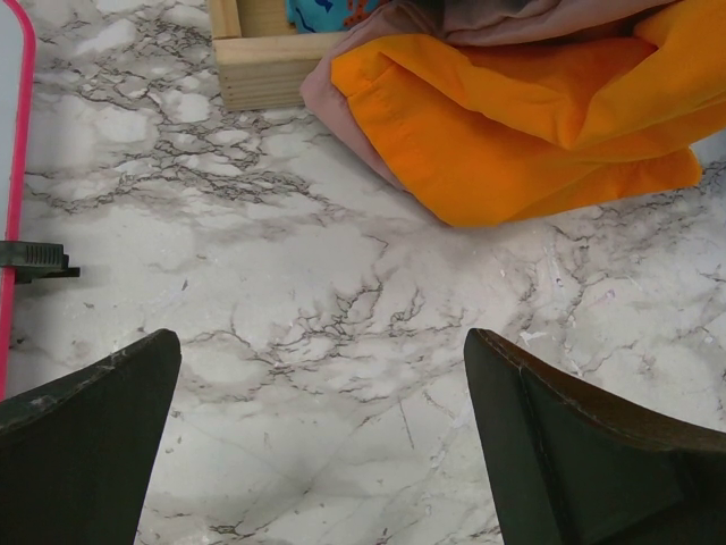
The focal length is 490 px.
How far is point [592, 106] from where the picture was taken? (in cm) 18.6
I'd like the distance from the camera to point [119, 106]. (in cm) 30.9
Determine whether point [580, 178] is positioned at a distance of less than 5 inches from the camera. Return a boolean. false
